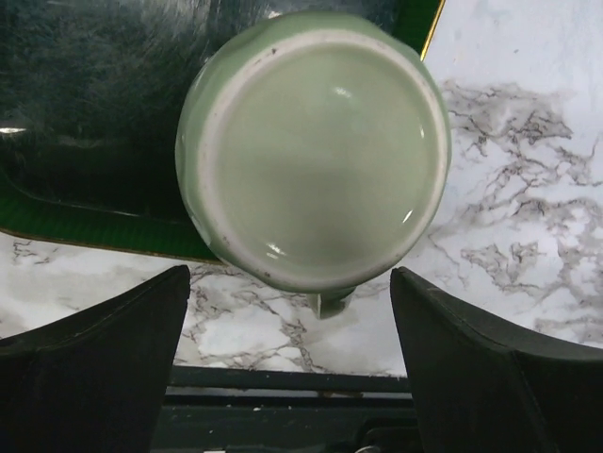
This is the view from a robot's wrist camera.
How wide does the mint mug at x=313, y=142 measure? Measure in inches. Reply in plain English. Best guess: 3.1 in.
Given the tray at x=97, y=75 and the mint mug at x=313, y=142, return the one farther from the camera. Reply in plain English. Looks like the tray.
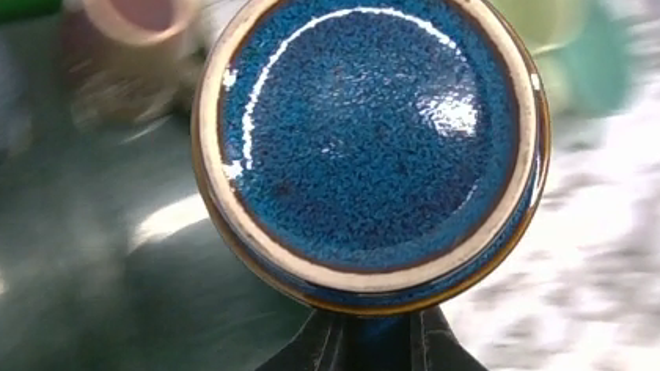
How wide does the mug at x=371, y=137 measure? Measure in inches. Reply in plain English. Best guess: 2.2 in.
